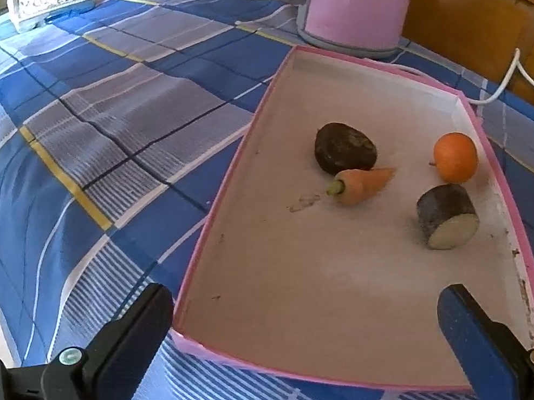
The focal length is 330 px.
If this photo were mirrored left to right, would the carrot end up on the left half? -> yes
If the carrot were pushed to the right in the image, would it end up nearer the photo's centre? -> no
